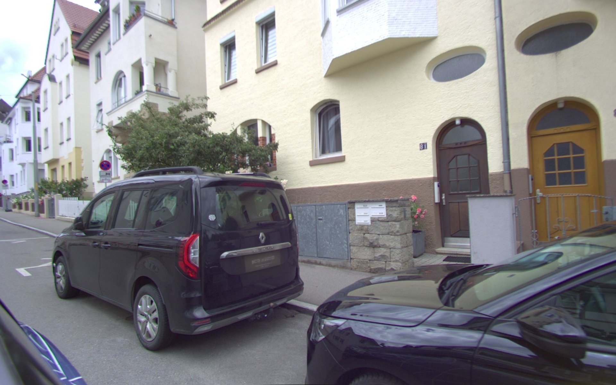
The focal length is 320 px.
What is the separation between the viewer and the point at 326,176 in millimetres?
8750

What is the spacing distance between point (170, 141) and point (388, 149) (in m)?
5.74

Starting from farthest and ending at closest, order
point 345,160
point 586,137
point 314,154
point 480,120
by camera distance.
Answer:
point 314,154
point 345,160
point 480,120
point 586,137

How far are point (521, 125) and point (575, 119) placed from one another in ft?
2.70

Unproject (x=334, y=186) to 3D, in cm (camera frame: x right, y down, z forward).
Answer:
(83, -12, 854)

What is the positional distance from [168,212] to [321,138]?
6.56 meters

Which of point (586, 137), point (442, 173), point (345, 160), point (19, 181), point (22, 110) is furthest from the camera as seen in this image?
point (19, 181)

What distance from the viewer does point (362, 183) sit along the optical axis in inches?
315

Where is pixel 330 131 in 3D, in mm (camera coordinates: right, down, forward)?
(814, -1712, 9391)

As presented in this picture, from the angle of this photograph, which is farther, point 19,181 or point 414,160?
point 19,181

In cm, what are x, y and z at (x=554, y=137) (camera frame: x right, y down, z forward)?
(455, -95, 580)

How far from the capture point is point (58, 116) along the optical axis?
2662 centimetres

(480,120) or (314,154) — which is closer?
(480,120)

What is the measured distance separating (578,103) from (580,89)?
15.5 inches

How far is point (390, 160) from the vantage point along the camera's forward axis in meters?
7.60

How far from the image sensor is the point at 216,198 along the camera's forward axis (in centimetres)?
318

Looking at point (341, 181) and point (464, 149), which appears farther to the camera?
point (341, 181)

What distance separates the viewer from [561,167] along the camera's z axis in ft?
18.9

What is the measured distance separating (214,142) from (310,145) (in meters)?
2.66

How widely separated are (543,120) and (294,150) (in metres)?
5.95

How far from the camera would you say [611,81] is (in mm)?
5088

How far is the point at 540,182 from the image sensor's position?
5.93m

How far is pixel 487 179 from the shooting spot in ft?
21.6
